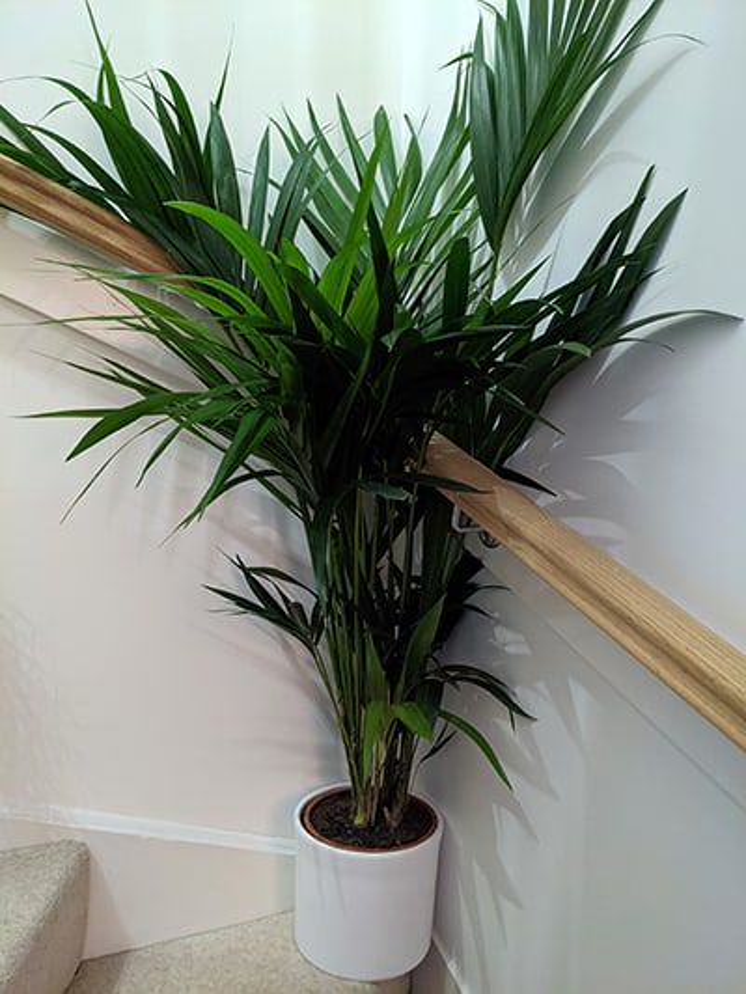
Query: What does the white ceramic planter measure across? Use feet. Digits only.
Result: 0.8
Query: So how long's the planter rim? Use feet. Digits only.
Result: 0.8
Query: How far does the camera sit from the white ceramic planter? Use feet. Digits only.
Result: 6.8
